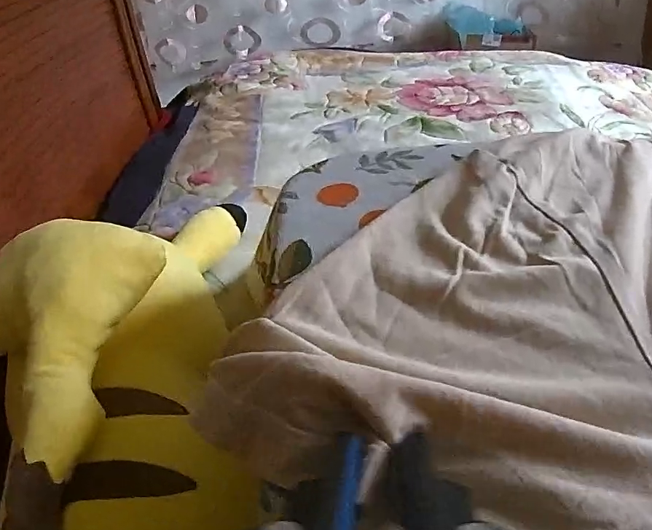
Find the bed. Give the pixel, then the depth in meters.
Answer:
(391,97), 0.918 meters

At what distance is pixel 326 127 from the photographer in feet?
2.68

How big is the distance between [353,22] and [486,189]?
5.680 feet

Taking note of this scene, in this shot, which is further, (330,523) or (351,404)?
(351,404)

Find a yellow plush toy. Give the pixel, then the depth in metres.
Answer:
[100,374], 0.262 metres

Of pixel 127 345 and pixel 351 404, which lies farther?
pixel 127 345

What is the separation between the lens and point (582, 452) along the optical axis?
10.0cm

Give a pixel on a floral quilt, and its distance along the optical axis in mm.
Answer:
(427, 97), 909 mm

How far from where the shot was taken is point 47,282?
25.7 cm

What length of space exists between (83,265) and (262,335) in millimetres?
191

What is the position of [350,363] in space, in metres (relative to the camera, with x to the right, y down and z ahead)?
(0.007, 0.028, 0.126)

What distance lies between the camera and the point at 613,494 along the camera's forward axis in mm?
90

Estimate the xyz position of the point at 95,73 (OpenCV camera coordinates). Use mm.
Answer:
(-439, -376, 719)

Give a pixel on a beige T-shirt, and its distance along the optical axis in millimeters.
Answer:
(537, 301), 146 millimeters

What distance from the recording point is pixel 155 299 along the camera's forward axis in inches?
12.24

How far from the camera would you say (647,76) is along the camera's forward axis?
3.353 feet

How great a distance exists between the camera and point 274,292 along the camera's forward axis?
0.590ft

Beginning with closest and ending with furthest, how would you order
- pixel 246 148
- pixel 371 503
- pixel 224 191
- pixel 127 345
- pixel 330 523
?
pixel 330 523, pixel 371 503, pixel 127 345, pixel 224 191, pixel 246 148

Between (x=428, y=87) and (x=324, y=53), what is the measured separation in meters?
0.34

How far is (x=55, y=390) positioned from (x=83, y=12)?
763 millimetres

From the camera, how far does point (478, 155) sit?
21.4cm
